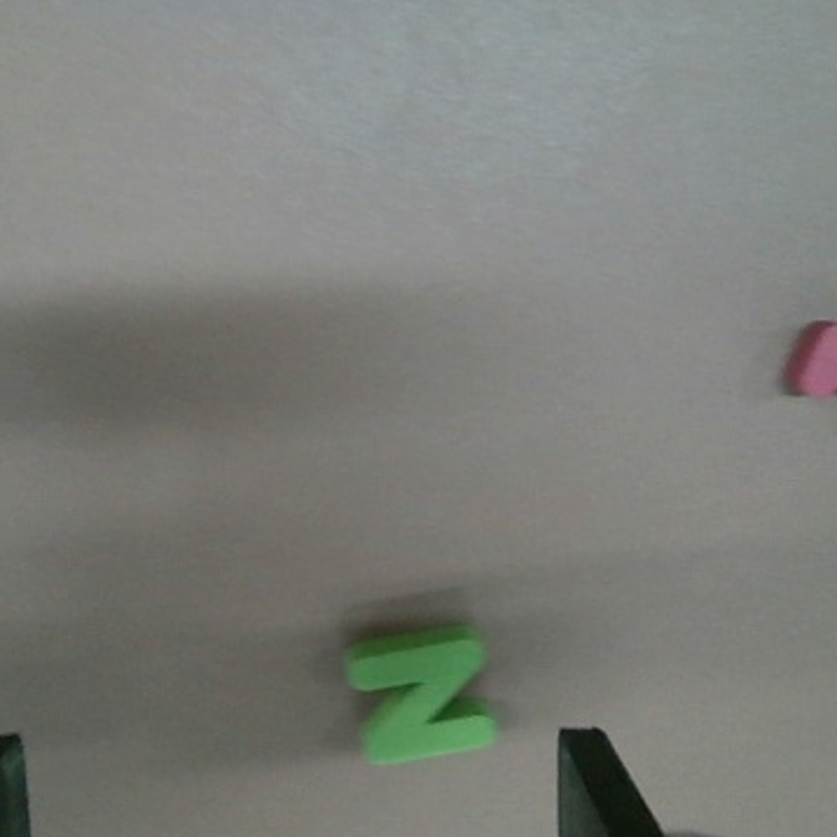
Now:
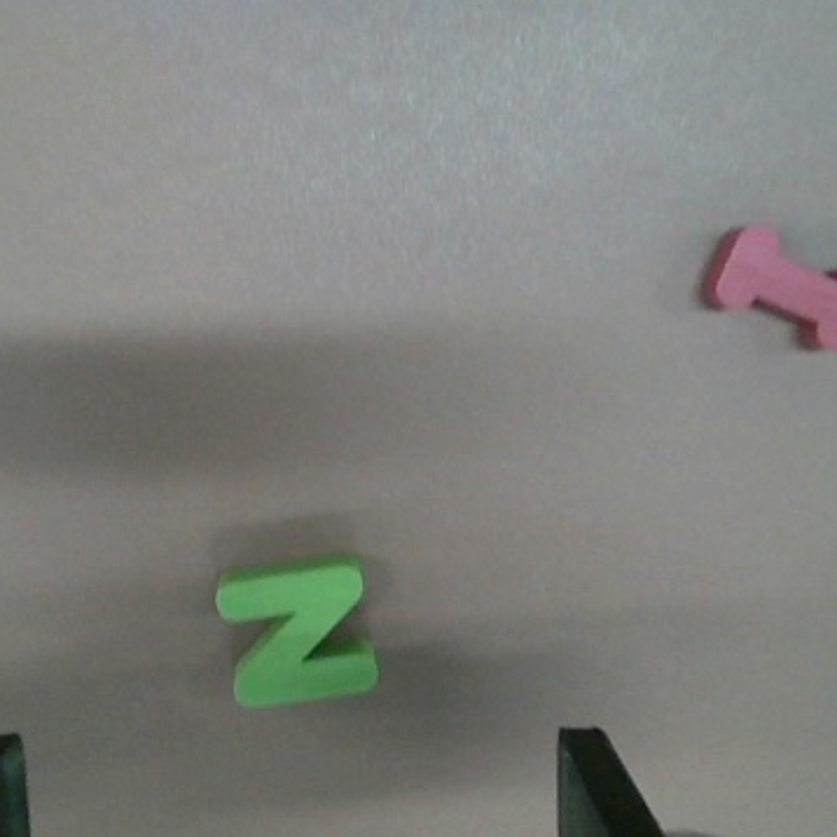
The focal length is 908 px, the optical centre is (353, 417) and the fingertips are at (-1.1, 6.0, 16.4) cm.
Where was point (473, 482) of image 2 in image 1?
[580, 558]
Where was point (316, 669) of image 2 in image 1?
[440, 730]
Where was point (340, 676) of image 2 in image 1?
[460, 736]
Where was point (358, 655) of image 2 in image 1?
[477, 716]
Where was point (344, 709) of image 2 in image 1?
[463, 762]
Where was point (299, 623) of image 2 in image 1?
[425, 690]
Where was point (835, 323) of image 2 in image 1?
out of view
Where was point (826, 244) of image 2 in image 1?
out of view
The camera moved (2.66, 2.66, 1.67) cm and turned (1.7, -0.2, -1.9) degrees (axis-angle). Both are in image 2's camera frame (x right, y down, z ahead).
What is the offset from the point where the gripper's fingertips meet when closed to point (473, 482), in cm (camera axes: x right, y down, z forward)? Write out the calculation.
In image 1: (580, 558)
Lens distortion: small
Without the rotation = (580, 558) rotated by (-1.7, 0.2, 1.9) degrees = (579, 593)
Parallax in y = 593 - 482 = 111 px
Pixels from centre = 593 - 417 = 176 px
Depth = (focal length * move down - pixels from centre * move ahead) / parallax = (908 * 2.66 - 176 * 1.67) / 111 = (2415.28 - 293.92) / 111 = 2121.36 / 111 = 19.1 cm
Right of the camera = (x - centre x) * depth / focal length = (473 - 353) * 19.1 / 908 = 2.5 cm
Down from the camera = (y - centre y) * depth / focal length = (482 - 417) * 19.1 / 908 = 1.4 cm
From the fingertips = (right, down, depth) - fingertips = (2.5, 1.4, 19.1) - (-1.1, 6.0, 16.4) = (3.6, -4.6, 2.7) cm
Would closing now pinch that exact spot? no
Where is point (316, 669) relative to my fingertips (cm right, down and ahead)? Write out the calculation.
In image 1: (440, 730)
Lens distortion: small
Without the rotation = (440, 730) rotated by (-1.7, 0.2, 1.9) degrees = (433, 763)
Parallax in x = 433 - 316 = 117 px
Pixels from centre = 433 - 353 = 80 px
Depth = (focal length * move right - pixels from centre * move ahead) / parallax = (908 * 2.66 - 80 * 1.67) / 117 = (2415.28 - 133.6) / 117 = 2281.68 / 117 = 19.5 cm
Right of the camera = (x - centre x) * depth / focal length = (316 - 353) * 19.5 / 908 = -0.8 cm
Down from the camera = (y - centre y) * depth / focal length = (669 - 417) * 19.5 / 908 = 5.4 cm
From the fingertips = (right, down, depth) - fingertips = (-0.8, 5.4, 19.5) - (-1.1, 6.0, 16.4) = (0.3, -0.6, 3.1) cm
Would closing now pinch that exact spot? no
